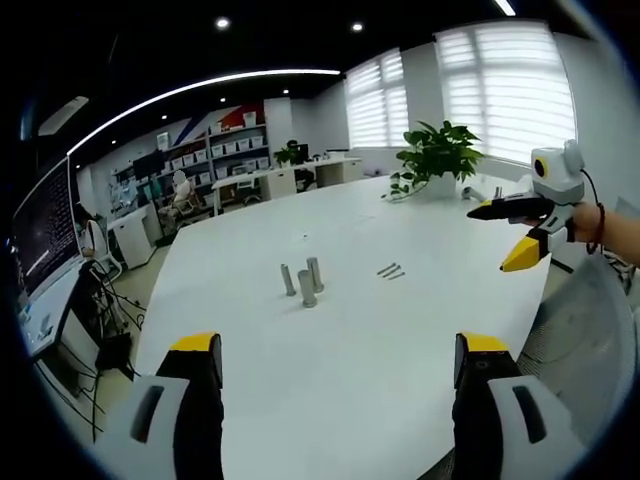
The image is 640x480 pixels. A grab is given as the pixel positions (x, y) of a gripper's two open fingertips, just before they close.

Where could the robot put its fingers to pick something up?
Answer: [[295, 290], [319, 285]]

